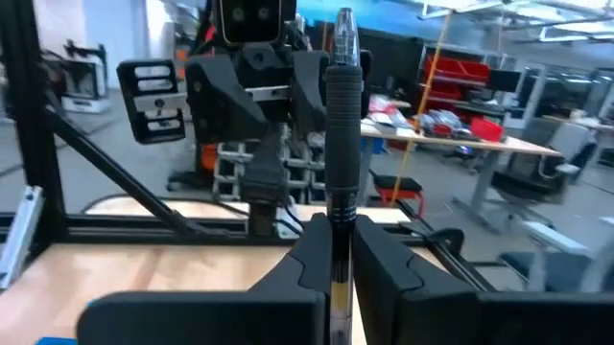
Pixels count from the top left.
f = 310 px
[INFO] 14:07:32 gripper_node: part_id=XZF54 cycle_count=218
<question>Distance to the spot at (509, 73) exceeds distance to the spot at (147, 245) by how much in m? Round it.</question>
<answer>~3.5 m</answer>
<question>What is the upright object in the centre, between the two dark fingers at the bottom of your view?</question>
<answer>It is a pen with a dark grip and a pointed tip facing up.</answer>
<question>closer one? the pen at (342, 114) / the spot at (163, 160)</question>
<answer>the pen at (342, 114)</answer>
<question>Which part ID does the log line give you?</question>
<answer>The part ID in the log line is XZF54.</answer>
<question>Distance of the spot at (446, 135) from the lens in m? Round it.</question>
<answer>~2.4 m</answer>
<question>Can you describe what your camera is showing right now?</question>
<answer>A pen is held upright in dark gripper fingers above a light wooden table, with black robotic equipment behind it and a workshop with desks and chairs in the background.</answer>
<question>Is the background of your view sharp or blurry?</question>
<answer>Somewhat blurry.</answer>
